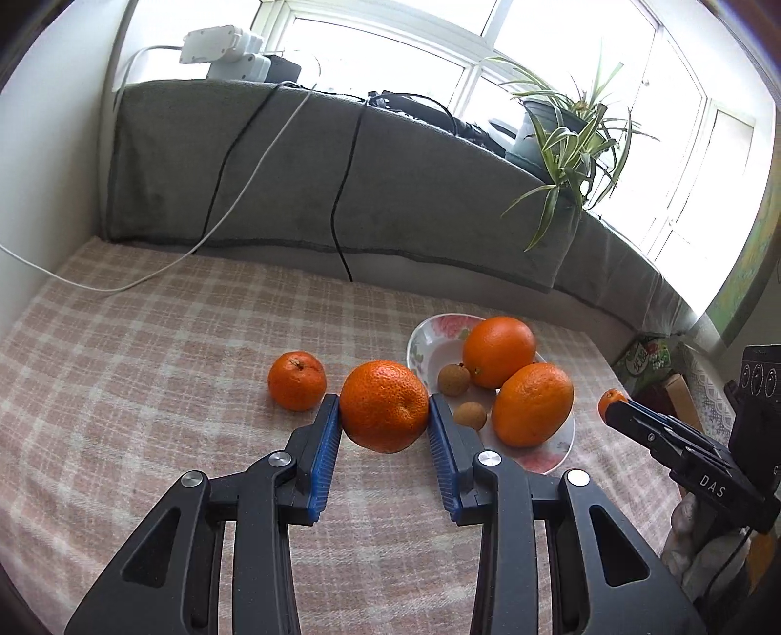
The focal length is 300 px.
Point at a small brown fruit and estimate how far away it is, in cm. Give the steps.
Position in the image: (454, 378)
Edges: (453, 364), (453, 396)
Span in the image = 396 - 364 = 32 px
Actual span ≈ 2.7 cm
Depth = focal length × actual span / span in the image = 300 × 2.7 / 32 = 25.3 cm
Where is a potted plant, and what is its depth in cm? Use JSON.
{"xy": [576, 148], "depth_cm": 19.7}
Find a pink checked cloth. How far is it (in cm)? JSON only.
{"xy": [139, 387], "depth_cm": 15.8}
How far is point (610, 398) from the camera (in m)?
0.16
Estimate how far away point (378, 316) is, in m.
0.31
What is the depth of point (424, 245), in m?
0.38
